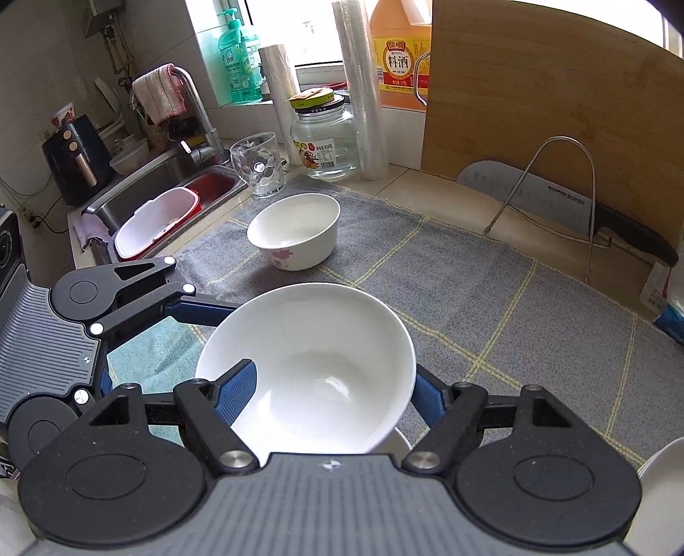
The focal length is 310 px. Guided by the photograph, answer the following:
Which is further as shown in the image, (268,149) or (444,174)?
(268,149)

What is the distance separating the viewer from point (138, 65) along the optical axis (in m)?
0.85

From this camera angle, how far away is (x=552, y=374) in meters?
0.23

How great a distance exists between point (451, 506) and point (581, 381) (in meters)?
0.27

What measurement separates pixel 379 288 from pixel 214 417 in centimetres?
27.8

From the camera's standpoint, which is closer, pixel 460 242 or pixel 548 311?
pixel 548 311

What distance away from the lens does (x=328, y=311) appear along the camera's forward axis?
167mm

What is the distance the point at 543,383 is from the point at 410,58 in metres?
0.45

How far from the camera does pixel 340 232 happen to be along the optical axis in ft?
1.33

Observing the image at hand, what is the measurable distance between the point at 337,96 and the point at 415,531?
1.791 feet

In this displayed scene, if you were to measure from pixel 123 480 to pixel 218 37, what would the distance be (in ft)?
3.18

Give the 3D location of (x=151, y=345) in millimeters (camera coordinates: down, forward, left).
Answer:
(63, 336, 216)

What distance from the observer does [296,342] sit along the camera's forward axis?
169mm

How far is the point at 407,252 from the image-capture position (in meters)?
0.36

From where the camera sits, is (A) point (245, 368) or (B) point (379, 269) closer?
(A) point (245, 368)

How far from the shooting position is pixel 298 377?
0.16 m

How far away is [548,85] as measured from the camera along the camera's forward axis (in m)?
0.23

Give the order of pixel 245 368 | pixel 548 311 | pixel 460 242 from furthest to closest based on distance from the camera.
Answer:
1. pixel 460 242
2. pixel 548 311
3. pixel 245 368

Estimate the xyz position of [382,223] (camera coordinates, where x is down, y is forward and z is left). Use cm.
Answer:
(-8.9, 39.7, -6.6)

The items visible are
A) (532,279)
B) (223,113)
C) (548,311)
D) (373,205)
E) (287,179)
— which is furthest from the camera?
(223,113)

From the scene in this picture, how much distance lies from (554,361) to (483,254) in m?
0.15

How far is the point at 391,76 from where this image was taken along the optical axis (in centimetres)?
40.4

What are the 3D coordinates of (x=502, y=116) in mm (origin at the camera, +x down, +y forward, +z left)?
(-202, 283, -195)
